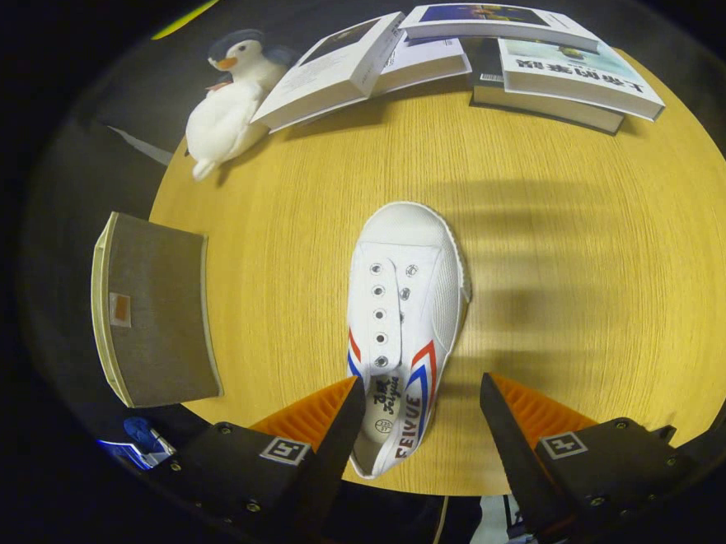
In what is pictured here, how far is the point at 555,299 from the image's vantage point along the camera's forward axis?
6.79 inches

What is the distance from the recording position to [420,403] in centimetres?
15.8

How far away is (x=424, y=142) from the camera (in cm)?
24.1

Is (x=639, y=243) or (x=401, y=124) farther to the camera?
(x=401, y=124)

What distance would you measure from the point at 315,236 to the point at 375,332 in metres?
0.15

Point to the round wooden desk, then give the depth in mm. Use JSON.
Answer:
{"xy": [587, 297], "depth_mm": 160}

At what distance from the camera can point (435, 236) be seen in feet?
0.57

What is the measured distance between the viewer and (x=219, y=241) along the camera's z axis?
0.36m

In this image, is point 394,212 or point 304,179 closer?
point 394,212

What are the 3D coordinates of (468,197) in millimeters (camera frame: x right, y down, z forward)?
(89, -75, 215)

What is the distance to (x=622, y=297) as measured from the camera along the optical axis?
0.14 metres

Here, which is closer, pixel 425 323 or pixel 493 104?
pixel 425 323

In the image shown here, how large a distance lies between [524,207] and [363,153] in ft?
0.59

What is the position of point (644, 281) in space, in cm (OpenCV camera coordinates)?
(23.2, 0.8, 13.4)

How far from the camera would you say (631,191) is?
144 mm

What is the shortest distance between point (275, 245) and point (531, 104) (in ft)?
1.08

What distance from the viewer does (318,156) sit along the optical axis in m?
0.30

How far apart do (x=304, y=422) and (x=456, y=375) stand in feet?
0.48
